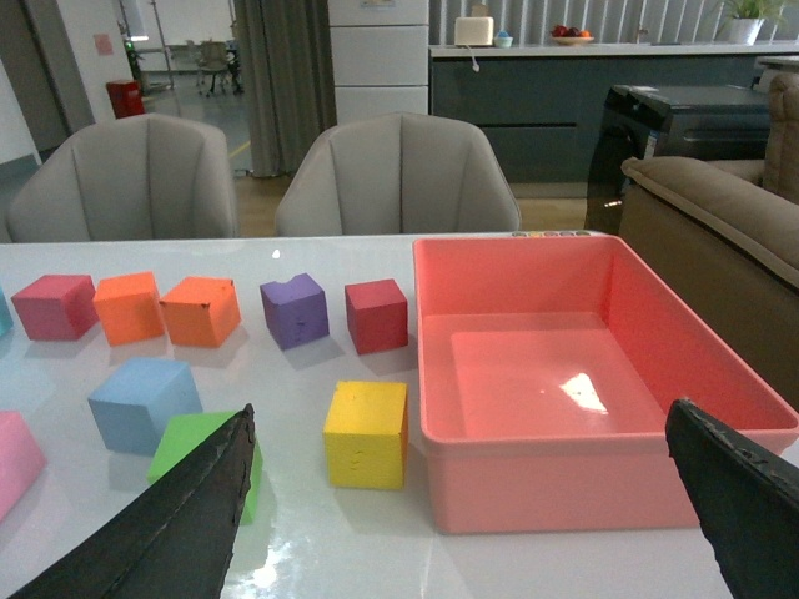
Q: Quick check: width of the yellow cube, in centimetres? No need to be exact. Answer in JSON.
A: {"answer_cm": 6}
